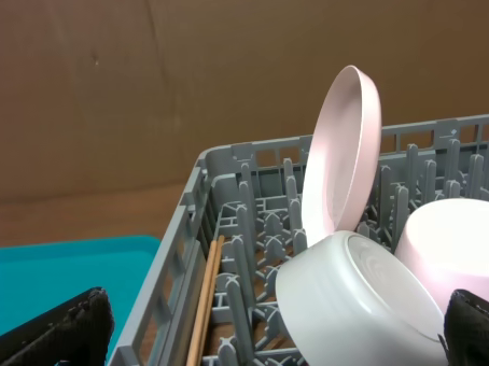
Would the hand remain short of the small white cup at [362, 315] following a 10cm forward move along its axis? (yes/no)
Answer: No
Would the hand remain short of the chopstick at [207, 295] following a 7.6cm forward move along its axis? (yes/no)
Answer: Yes
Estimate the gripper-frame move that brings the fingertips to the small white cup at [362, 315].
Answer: Right by 0.043m, then down by 0.065m, then forward by 0.060m
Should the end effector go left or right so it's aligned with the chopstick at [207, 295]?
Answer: Left
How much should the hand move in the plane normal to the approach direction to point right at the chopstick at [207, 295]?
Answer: Left by 0.067m, then down by 0.167m
